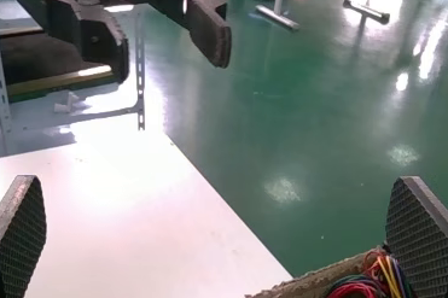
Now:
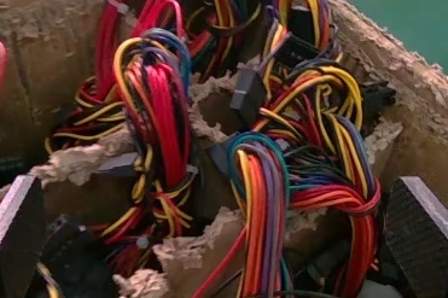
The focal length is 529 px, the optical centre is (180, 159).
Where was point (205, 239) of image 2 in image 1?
out of view
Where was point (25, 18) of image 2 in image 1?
out of view
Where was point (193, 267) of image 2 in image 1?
out of view
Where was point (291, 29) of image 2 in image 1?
out of view
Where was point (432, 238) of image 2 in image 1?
on the gripper
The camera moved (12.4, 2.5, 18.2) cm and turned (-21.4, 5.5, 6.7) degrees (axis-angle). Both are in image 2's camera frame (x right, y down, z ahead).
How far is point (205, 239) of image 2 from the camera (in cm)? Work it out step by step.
Same point in image 1: out of view, so can't triangulate
Estimated depth: about 22.4 cm
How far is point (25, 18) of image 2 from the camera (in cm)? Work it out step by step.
Same point in image 1: out of view, so can't triangulate
Estimated depth: about 28.3 cm
